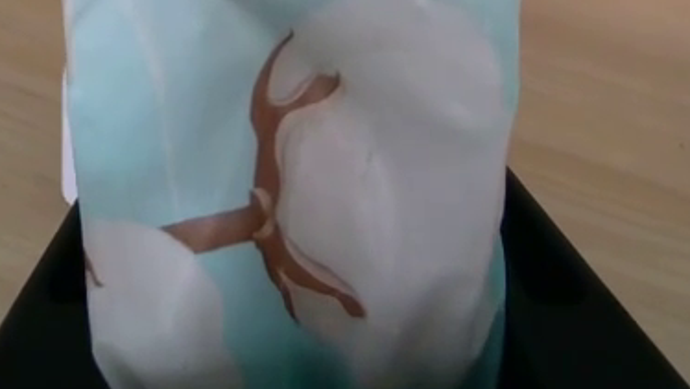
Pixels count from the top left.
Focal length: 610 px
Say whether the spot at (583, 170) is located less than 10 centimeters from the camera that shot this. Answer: no
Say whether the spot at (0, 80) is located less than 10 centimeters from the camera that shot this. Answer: no
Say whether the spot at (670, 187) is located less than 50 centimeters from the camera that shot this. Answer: yes
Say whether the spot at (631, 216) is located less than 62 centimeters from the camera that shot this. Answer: yes
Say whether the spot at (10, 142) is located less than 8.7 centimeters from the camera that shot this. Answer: no
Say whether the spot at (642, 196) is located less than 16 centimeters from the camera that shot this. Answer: no
